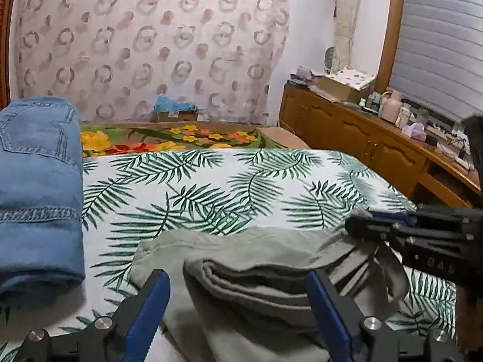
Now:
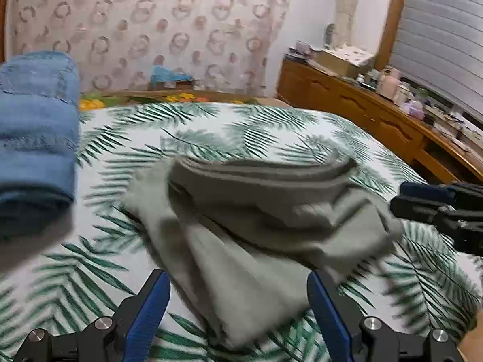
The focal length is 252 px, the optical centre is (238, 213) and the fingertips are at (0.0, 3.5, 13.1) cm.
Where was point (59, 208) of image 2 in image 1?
[70, 284]
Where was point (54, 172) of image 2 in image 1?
[62, 251]
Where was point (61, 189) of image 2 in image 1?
[71, 270]
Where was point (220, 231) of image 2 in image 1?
[230, 314]
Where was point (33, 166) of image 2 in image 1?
[41, 246]
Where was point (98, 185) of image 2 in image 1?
[106, 252]
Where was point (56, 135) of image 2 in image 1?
[60, 206]
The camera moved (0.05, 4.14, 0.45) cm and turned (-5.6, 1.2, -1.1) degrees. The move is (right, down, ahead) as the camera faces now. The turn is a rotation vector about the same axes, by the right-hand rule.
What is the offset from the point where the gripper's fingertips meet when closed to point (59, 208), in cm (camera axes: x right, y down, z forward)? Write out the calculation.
Match in image 1: (70, 284)
Lens distortion: too large to triangulate
Depth ≈ 15.7 cm
Right of the camera ≈ -13.7 cm
Down from the camera ≈ -0.4 cm
Offset = (right, down, depth) − fingertips = (-13.7, -0.4, 15.7) − (0.0, 3.5, 13.1) = (-13.7, -3.9, 2.6) cm
Between the fingers? no
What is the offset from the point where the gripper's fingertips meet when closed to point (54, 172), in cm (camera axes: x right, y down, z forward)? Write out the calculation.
Match in image 1: (62, 251)
Lens distortion: too large to triangulate
Depth ≈ 14.8 cm
Right of the camera ≈ -13.6 cm
Down from the camera ≈ -3.0 cm
Offset = (right, down, depth) − fingertips = (-13.6, -3.0, 14.8) − (0.0, 3.5, 13.1) = (-13.6, -6.5, 1.7) cm
Between the fingers? no
